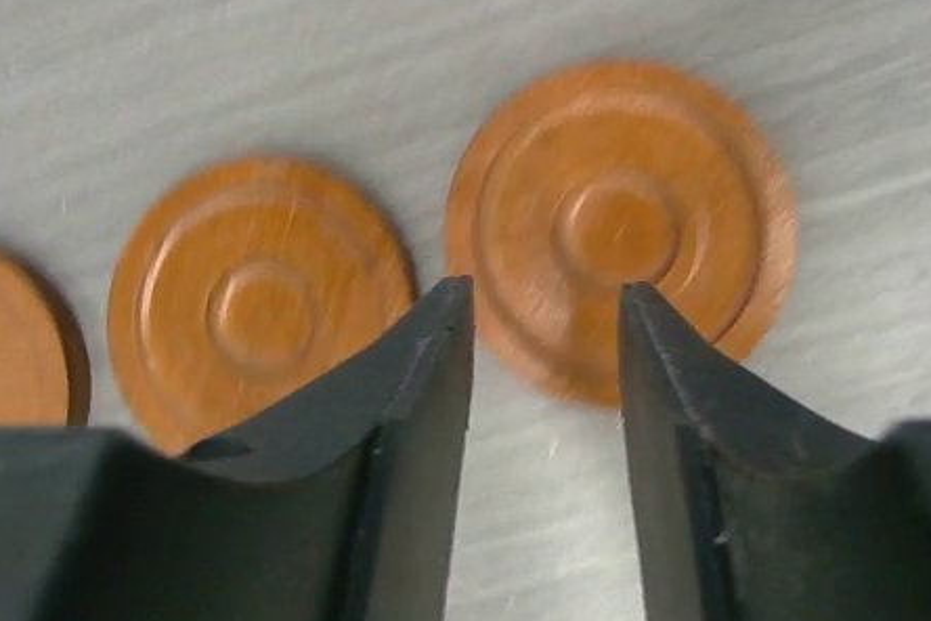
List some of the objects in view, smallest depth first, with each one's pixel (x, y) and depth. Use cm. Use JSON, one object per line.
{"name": "brown wooden coaster", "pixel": [600, 177], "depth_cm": 25.9}
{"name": "brown wooden coaster", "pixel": [246, 282], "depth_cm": 27.8}

